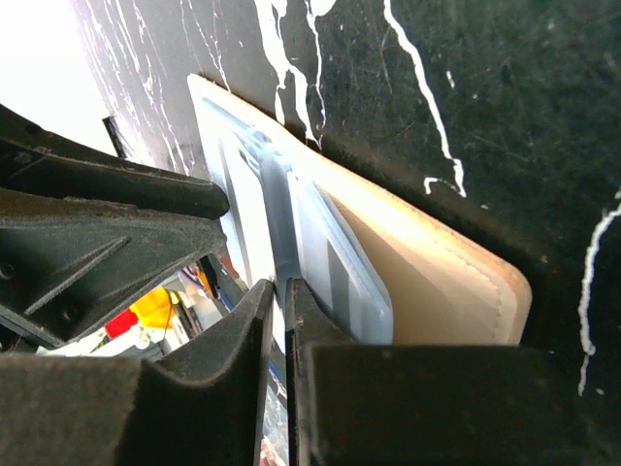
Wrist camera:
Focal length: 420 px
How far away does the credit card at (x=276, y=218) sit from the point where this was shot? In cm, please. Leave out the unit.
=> 14.1
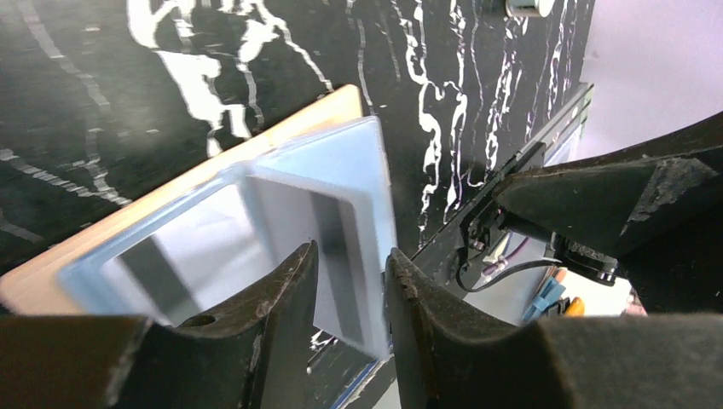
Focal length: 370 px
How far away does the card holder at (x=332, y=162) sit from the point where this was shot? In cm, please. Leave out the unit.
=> 17.4
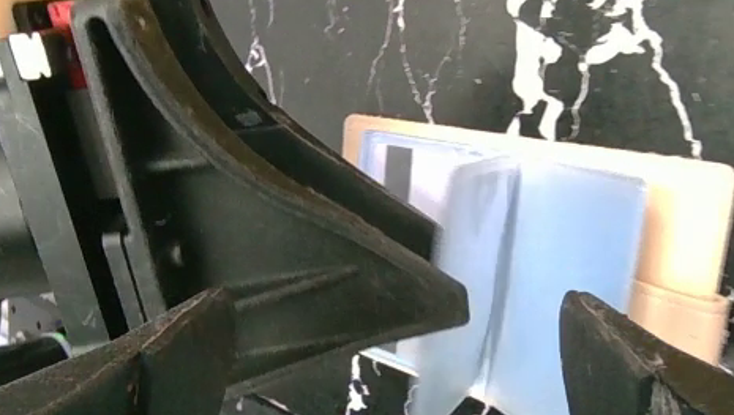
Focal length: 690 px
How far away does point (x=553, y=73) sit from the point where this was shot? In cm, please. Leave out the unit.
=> 23.7
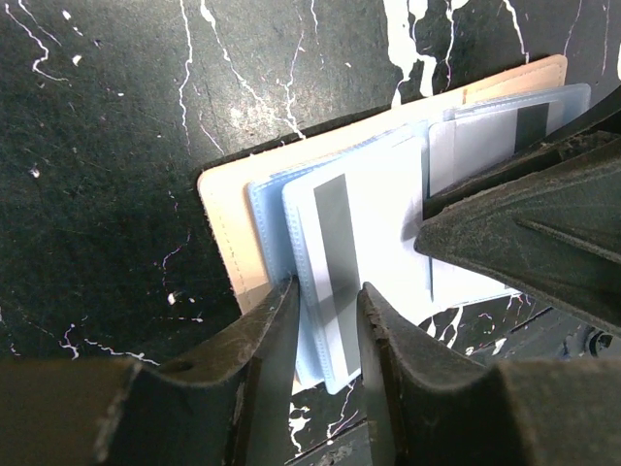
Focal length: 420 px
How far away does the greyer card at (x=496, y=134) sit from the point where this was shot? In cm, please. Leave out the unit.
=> 15.4
